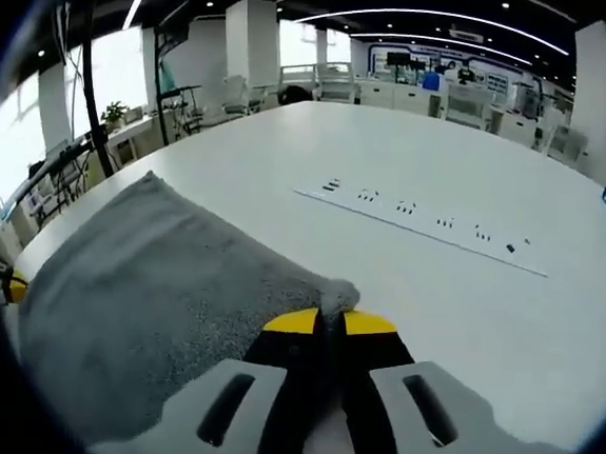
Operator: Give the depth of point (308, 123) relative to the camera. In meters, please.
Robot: 0.479 m.
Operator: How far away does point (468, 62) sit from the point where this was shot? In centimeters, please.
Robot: 336.5 cm.
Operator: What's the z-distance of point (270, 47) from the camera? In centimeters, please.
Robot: 322.7 cm.
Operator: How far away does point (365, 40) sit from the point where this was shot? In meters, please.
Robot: 4.506 m.
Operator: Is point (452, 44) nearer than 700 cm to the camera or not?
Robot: Yes.
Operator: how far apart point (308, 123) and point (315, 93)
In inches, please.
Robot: 80.3 in.
